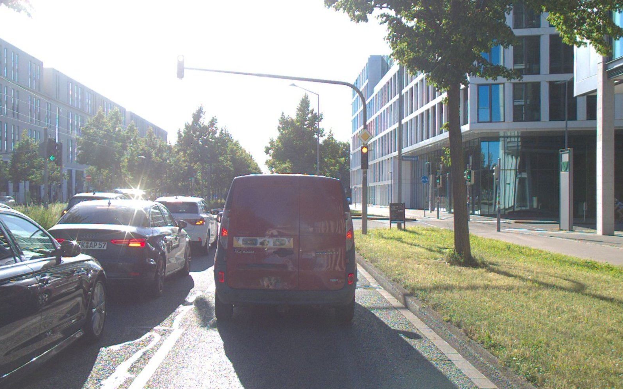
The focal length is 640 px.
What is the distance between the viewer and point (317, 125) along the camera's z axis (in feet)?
223

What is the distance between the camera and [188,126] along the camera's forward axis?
68916 millimetres

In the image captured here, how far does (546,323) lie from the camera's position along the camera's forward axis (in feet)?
23.5

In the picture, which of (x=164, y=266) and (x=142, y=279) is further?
(x=164, y=266)

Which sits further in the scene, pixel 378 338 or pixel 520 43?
pixel 520 43

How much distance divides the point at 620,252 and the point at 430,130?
43.8m

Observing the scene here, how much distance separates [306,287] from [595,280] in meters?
6.50

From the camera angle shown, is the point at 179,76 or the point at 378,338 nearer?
the point at 378,338

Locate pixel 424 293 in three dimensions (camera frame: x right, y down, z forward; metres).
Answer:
(1.64, 1.37, 9.25)

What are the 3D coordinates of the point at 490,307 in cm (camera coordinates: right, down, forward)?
(227, 137, 809)

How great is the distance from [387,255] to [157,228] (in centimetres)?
692

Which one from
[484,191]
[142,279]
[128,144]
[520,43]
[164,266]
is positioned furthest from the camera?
[128,144]

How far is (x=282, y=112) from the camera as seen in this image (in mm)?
69284

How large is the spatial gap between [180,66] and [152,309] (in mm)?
15947

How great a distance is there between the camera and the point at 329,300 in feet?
24.4

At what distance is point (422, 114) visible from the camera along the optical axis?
224 feet

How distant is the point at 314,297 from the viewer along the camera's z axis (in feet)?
24.4

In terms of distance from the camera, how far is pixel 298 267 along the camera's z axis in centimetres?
741

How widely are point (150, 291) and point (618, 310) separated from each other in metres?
6.42

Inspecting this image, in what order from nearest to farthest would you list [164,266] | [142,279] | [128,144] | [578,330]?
1. [578,330]
2. [142,279]
3. [164,266]
4. [128,144]

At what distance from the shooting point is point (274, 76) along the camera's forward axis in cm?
2348

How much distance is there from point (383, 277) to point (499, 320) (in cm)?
453

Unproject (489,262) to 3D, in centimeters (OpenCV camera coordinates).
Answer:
(389, 142, 1395)
